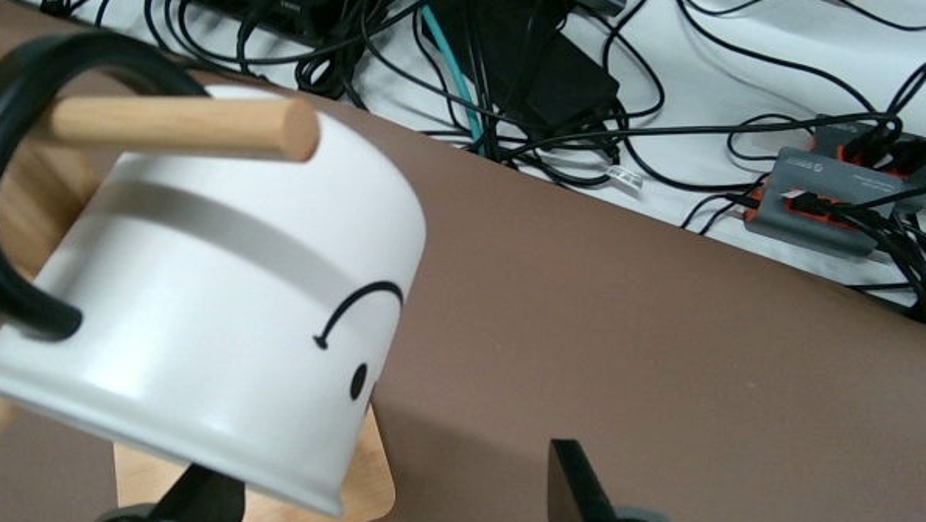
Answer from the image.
Please estimate the fingertips' distance from the white cup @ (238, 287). In centimeters, please. Roughly is fine.
=> About 7 cm.
